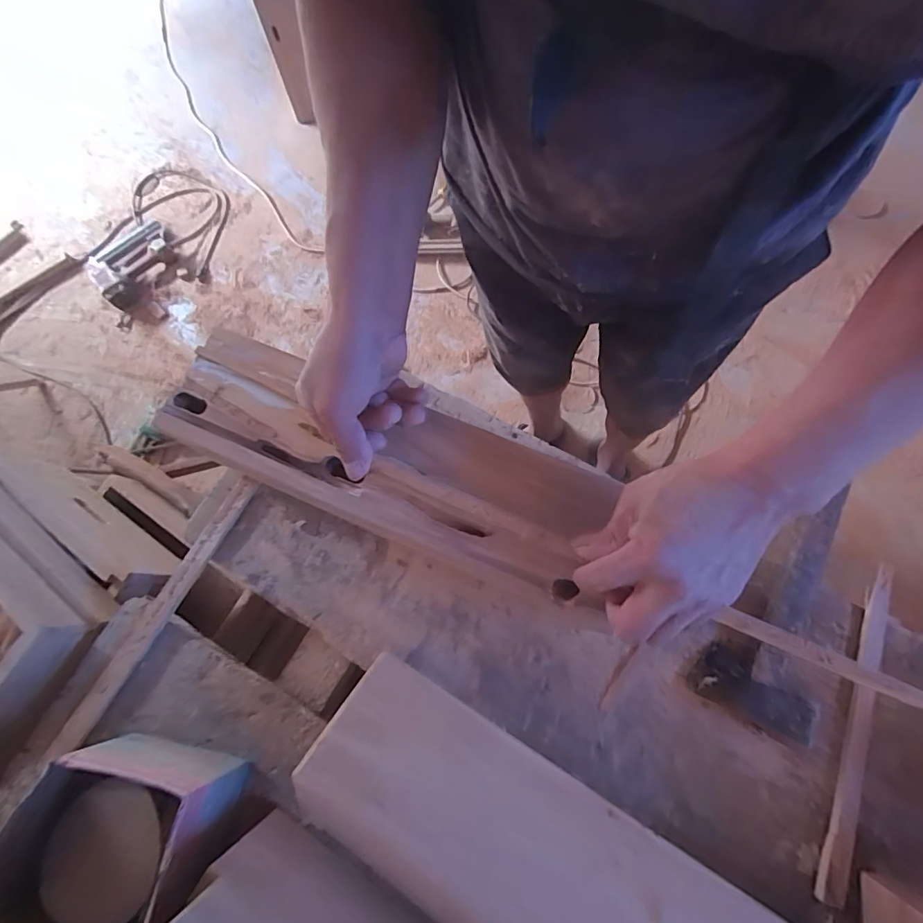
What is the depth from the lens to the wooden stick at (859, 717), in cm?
43.6
